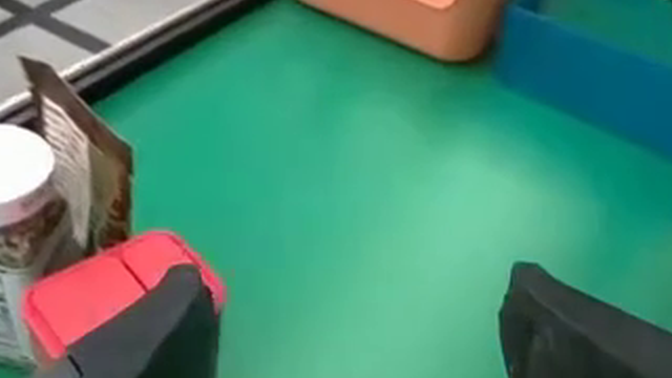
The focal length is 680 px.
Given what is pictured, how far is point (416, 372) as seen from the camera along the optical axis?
0.343 meters

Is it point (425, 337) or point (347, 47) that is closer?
point (425, 337)

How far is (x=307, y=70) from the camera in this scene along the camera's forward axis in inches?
21.37

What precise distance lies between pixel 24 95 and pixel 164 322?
15.81 inches

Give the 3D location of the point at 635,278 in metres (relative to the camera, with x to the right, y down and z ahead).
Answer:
(0.182, 0.055, 0.427)

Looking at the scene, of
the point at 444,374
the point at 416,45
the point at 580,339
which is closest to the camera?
the point at 580,339

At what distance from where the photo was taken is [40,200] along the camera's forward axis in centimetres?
26.1

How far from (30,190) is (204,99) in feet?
0.805

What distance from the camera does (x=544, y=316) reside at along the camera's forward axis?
9.0cm

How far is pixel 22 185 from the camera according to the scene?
25.2 centimetres

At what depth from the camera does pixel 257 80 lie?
51.7cm

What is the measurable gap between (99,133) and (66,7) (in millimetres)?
2274

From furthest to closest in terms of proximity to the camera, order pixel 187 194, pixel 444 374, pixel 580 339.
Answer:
pixel 187 194, pixel 444 374, pixel 580 339

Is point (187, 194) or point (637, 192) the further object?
point (637, 192)

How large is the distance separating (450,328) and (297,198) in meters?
0.123

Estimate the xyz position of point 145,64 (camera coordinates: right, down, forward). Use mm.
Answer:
(-144, -94, 503)

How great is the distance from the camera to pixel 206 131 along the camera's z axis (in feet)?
1.511

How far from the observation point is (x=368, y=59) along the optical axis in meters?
0.571

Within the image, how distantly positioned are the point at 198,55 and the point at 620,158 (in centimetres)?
33.4

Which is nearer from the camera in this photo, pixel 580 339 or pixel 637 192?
pixel 580 339

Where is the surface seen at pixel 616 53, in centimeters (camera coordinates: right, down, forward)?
(20.5, -9.9, 51.1)

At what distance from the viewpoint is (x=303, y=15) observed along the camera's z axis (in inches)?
24.02
